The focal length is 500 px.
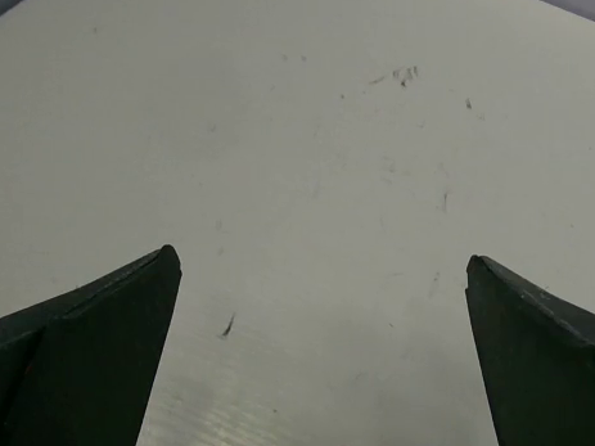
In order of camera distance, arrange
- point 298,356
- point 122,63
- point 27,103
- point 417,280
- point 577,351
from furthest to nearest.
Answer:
1. point 122,63
2. point 27,103
3. point 417,280
4. point 298,356
5. point 577,351

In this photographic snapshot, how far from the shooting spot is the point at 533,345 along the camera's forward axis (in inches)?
3.78

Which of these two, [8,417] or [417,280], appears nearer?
[8,417]

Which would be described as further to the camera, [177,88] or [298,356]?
[177,88]

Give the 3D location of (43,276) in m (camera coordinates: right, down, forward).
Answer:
(-0.113, 0.024, 0.235)

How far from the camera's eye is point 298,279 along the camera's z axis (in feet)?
0.820

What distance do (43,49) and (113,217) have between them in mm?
131

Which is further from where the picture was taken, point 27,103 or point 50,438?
point 27,103

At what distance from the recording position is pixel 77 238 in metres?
0.247

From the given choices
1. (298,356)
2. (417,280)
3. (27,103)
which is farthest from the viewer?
(27,103)

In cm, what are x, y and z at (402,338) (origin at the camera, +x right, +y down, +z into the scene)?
(5.1, 5.6, 24.0)

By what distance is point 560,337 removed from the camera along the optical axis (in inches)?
3.31

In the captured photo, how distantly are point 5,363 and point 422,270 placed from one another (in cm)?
21.4

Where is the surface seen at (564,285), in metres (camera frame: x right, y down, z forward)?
(0.149, 0.035, 0.268)

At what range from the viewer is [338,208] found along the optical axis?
0.276 meters

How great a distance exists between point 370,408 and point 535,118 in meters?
0.239

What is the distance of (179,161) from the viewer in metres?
0.279

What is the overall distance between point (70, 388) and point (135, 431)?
3.7cm

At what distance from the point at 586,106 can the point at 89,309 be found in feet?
1.237

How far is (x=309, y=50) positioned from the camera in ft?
1.129

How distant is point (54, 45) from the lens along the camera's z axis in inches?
12.31

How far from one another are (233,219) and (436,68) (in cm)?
19.5

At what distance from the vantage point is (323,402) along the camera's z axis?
22.0 centimetres
